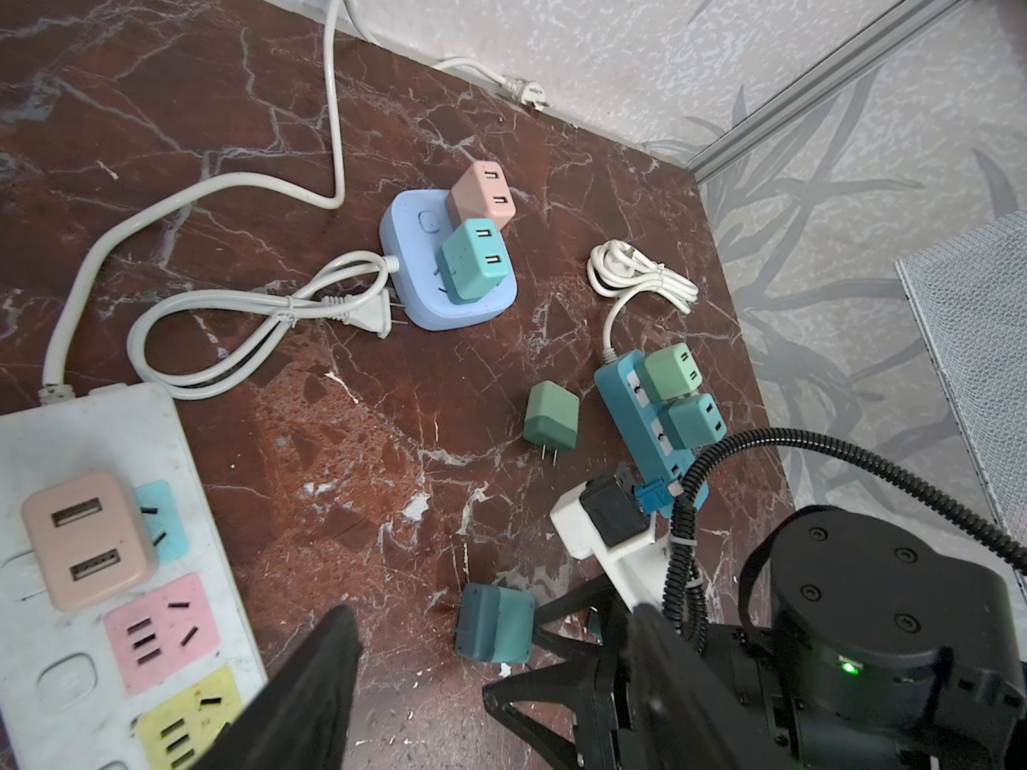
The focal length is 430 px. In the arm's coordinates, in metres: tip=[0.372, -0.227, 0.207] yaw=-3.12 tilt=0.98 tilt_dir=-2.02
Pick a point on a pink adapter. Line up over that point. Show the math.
Pink adapter: pixel (88, 539)
Spot straight below the gripper: (297, 591)
Gap right in the picture ≈ -0.087 m
Gap up in the picture ≈ 0.022 m
Picture right, in the arm's axes = (cos(yaw), sin(yaw)) = (cos(-3.12), sin(-3.12)) = (-1.000, -0.022)
Picture up, in the arm's axes = (-sin(yaw), cos(yaw)) = (0.022, -1.000)
Move = gap right × picture right + gap up × picture up = -0.087 × (-1.000, -0.022) + 0.022 × (0.022, -1.000) = (0.087, -0.020) m
Target = tip + move = (0.372, -0.227) + (0.087, -0.020) = (0.459, -0.247) m
Length of the move = √(0.087² + (-0.020)²) = 0.089 m
Lined up already (within 0.02 m)? 0.089 ≥ 0.02, so no
